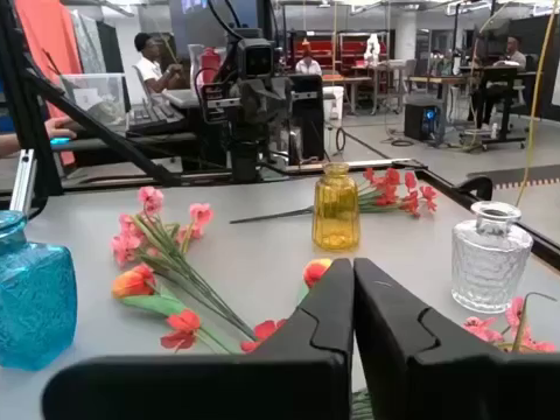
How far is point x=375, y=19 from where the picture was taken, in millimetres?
4478
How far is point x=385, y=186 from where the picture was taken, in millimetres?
634
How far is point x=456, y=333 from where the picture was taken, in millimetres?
62
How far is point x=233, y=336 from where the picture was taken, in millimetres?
342
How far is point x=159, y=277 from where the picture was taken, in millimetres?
444
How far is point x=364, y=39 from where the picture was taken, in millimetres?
4518
